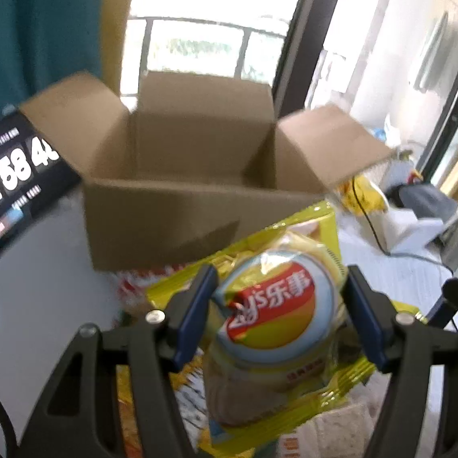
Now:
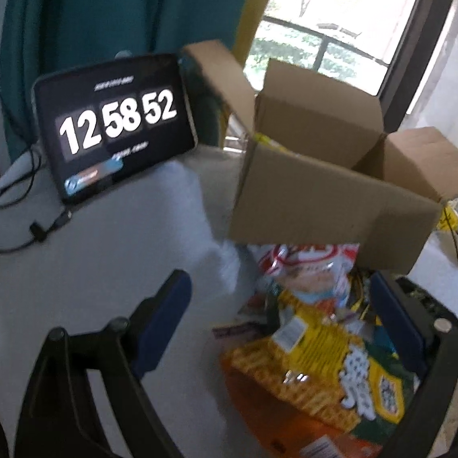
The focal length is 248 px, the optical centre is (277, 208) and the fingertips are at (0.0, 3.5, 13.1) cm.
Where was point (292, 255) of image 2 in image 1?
[145, 279]
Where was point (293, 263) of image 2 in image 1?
[143, 288]
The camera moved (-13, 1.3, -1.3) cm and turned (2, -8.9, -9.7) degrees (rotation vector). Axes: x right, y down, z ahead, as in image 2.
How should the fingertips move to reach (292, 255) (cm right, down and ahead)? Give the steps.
Same point in image 1: (145, 279)
Lens distortion: too large to triangulate
Depth ≈ 23.0 cm
Right of the camera = (x − centre x) × depth / focal length = (292 − 277) × 23.0 / 248 = 1.4 cm
Down from the camera = (y − centre y) × depth / focal length = (255 − 208) × 23.0 / 248 = 4.4 cm
Offset = (right, down, depth) − fingertips = (1.4, 4.4, 23.0) − (0.0, 3.5, 13.1) = (1.4, 0.9, 9.9) cm
If I closed now, would that point be between the fingertips? no
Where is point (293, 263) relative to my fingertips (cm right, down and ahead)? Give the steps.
Same point in image 1: (143, 288)
Lens distortion: too large to triangulate
Depth ≈ 22.3 cm
Right of the camera = (x − centre x) × depth / focal length = (293 − 277) × 22.3 / 248 = 1.4 cm
Down from the camera = (y − centre y) × depth / focal length = (263 − 208) × 22.3 / 248 = 4.9 cm
Offset = (right, down, depth) − fingertips = (1.4, 4.9, 22.3) − (0.0, 3.5, 13.1) = (1.4, 1.4, 9.2) cm
If I closed now, would that point be between the fingertips? no
